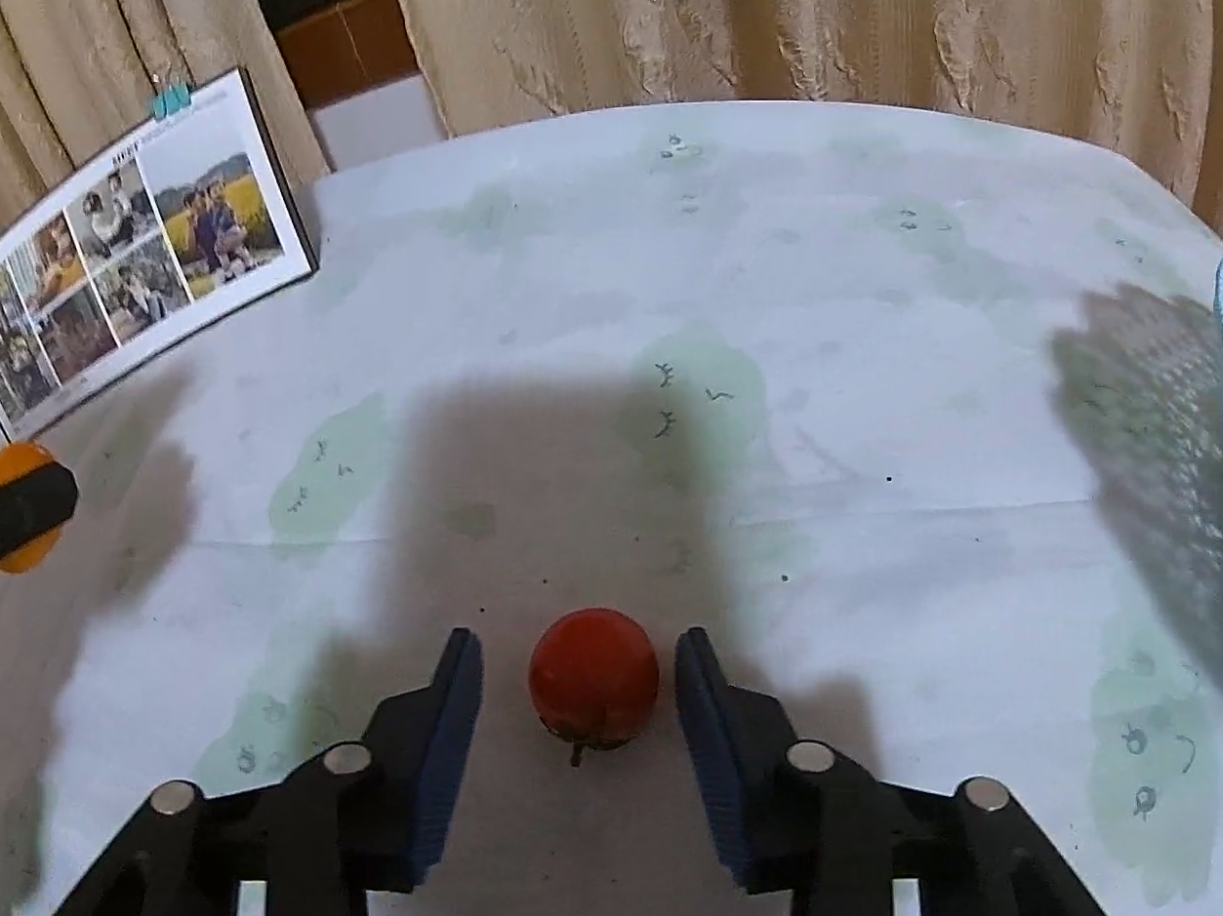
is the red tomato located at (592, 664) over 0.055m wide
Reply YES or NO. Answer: NO
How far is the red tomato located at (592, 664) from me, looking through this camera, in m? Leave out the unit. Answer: 0.109
